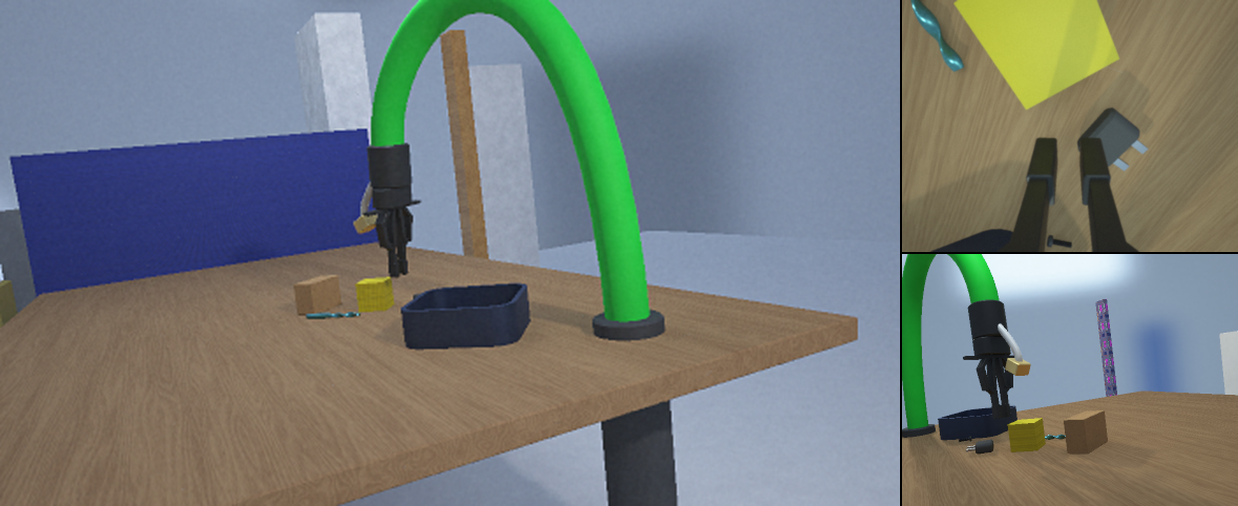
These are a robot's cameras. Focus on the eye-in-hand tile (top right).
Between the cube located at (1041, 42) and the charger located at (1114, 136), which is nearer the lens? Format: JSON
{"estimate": "cube"}
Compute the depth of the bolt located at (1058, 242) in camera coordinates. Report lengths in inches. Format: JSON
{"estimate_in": 8.1}
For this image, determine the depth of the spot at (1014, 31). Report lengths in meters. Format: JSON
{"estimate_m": 0.080}
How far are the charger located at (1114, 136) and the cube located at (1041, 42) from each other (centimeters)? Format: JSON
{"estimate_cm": 8.8}
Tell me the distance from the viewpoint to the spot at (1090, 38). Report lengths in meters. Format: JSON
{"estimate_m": 0.082}
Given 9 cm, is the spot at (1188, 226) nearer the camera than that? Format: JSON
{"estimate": false}
